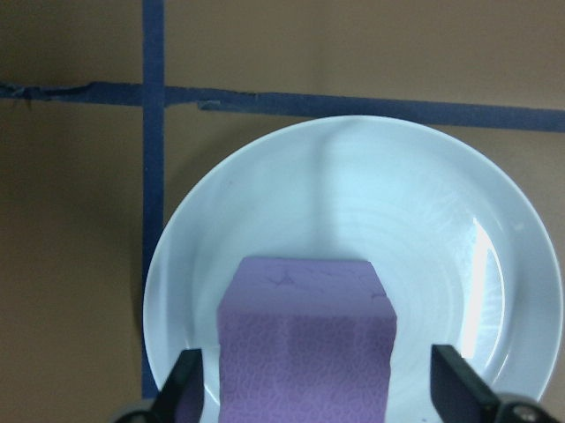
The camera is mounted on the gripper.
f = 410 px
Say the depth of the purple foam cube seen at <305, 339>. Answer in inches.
Approx. 6 in
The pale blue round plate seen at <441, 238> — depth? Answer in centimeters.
Approx. 19 cm
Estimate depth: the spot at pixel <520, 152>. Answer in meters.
Approx. 0.19 m
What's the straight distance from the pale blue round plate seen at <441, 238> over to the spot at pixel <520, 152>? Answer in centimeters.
Approx. 5 cm
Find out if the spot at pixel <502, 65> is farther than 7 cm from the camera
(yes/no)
Yes
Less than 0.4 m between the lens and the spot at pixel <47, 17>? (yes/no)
Yes
